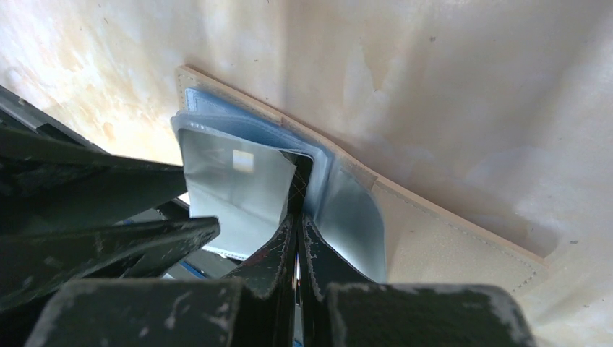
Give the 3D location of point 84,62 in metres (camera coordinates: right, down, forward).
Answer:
(-0.138, -0.070, 0.191)

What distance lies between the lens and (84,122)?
0.249m

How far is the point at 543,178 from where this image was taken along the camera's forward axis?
0.083 m

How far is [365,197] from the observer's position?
115 millimetres

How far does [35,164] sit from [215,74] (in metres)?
0.070

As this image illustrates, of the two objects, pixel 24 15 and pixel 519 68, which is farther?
pixel 24 15

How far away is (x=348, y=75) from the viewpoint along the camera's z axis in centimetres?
9.8

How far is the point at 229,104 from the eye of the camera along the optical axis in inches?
5.17

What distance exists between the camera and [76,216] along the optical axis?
0.396 ft

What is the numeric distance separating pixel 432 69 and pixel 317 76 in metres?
0.037

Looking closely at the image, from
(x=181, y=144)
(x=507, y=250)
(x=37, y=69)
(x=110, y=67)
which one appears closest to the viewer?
(x=507, y=250)

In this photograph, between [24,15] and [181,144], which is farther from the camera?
[24,15]

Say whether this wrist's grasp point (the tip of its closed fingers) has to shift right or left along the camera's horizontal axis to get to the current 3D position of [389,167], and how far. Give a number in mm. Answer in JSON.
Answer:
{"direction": "right", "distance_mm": 33}

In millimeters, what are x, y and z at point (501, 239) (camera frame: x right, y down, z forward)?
(62, 21, 99)

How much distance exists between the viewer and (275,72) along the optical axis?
0.113m

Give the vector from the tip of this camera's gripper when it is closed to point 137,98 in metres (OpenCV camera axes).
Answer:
(-0.094, -0.065, 0.031)

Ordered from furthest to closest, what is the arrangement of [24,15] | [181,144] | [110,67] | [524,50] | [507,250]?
1. [24,15]
2. [110,67]
3. [181,144]
4. [507,250]
5. [524,50]

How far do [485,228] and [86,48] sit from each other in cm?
22.3

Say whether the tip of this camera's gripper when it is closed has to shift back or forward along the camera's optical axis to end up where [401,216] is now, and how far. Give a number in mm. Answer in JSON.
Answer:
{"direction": "back", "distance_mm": 36}

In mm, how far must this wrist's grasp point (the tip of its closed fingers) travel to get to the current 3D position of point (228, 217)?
36

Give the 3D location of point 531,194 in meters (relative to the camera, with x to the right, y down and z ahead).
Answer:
(0.063, 0.005, 0.087)

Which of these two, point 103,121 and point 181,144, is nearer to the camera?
point 181,144

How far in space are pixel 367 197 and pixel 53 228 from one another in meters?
0.119

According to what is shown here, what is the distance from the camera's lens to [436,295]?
0.107ft

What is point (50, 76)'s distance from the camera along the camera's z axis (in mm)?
235

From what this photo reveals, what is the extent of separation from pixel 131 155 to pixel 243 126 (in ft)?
0.490

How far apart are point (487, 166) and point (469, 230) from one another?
24 mm
